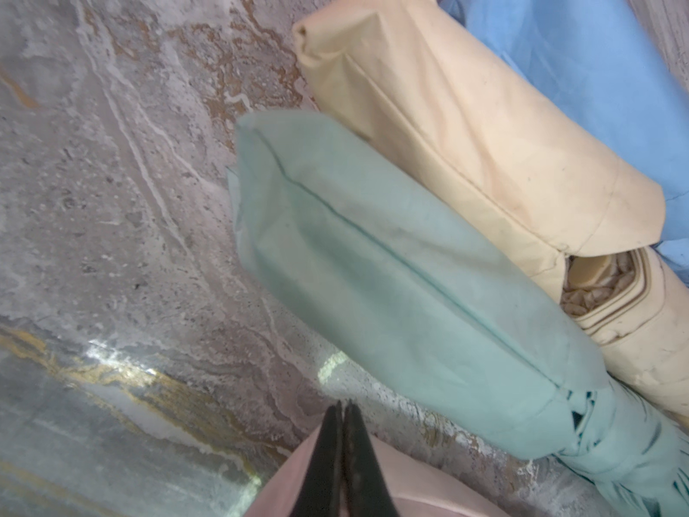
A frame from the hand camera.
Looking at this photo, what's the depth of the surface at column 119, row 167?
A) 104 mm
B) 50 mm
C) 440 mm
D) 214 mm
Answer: A
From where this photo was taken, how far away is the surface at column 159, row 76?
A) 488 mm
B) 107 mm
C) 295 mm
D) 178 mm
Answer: B
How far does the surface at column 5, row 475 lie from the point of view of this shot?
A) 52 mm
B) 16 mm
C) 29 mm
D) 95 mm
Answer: D
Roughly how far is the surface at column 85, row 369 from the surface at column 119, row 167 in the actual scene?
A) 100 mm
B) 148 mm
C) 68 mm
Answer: C
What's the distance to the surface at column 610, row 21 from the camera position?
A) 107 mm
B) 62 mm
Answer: A
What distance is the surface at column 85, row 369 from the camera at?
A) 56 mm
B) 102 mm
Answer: B
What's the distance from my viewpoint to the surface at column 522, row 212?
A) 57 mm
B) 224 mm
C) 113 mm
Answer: C
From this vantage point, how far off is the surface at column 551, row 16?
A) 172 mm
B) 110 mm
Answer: B
